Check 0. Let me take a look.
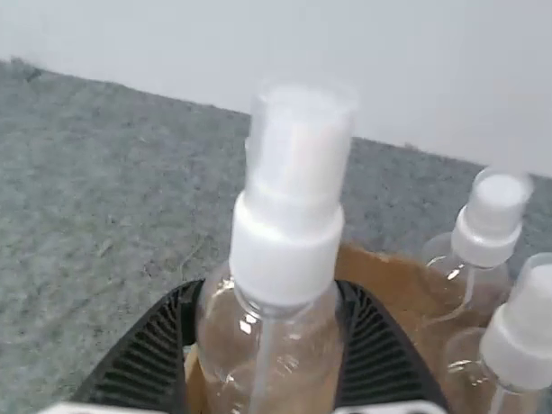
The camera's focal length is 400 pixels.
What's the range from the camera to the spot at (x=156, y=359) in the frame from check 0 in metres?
approx. 0.094 m
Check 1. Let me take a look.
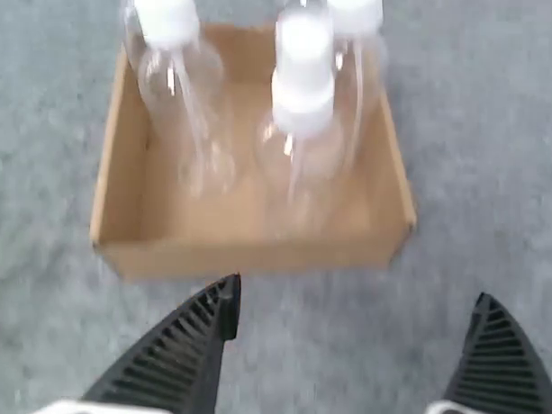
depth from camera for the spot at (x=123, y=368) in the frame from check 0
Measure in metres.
approx. 0.090 m
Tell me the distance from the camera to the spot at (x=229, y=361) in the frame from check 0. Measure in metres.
approx. 0.115 m
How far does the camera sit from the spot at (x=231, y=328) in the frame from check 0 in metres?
approx. 0.113 m
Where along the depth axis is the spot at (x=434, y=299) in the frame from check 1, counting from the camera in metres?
approx. 0.223 m
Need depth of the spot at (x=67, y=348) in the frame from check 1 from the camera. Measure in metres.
approx. 0.218 m
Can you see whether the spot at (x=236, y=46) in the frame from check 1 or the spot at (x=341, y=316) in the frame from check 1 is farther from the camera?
the spot at (x=236, y=46) in the frame from check 1
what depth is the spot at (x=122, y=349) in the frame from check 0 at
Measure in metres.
approx. 0.095 m
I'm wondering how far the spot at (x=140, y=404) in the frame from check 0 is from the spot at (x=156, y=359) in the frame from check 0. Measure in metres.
approx. 0.013 m
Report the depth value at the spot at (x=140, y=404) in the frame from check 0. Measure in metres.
approx. 0.082 m
